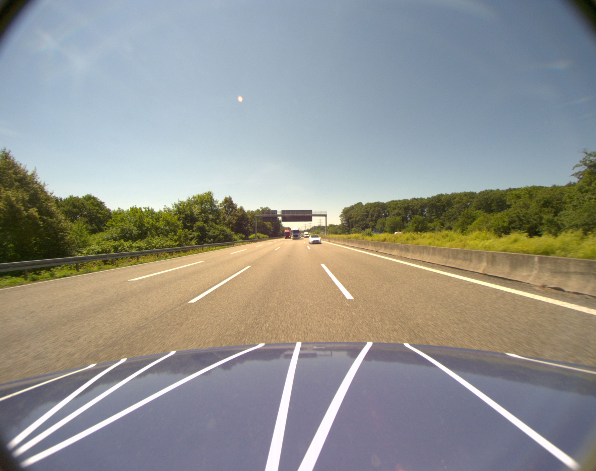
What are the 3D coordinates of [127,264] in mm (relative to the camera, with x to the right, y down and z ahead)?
(-13038, 1990, 15913)

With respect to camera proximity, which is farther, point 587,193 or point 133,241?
point 587,193

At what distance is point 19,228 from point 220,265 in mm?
10295

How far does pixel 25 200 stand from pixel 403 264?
20214 mm

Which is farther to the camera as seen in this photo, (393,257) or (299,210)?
(299,210)

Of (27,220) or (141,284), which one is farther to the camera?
(27,220)

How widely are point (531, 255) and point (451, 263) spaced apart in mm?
2718

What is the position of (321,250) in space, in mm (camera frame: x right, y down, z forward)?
(2217, 1236, 20799)

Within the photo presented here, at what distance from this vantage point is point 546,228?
3390 centimetres

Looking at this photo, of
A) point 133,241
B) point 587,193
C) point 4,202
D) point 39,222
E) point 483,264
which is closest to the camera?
point 483,264

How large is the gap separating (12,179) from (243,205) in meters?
46.4

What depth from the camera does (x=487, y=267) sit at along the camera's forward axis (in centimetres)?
686

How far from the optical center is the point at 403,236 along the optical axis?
46.4 feet

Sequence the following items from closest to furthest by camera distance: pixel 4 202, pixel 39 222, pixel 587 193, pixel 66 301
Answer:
pixel 66 301, pixel 4 202, pixel 39 222, pixel 587 193

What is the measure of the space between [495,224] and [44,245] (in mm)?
64862

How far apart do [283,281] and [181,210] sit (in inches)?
1279

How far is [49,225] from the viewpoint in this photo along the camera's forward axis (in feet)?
40.2

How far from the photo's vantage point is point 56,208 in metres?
14.5

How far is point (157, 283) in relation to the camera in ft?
26.0

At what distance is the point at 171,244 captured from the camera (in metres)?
22.5

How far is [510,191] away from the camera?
6479 cm

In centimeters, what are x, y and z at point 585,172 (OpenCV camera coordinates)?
(4910, -1113, 3585)

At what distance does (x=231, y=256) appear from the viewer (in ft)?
59.6
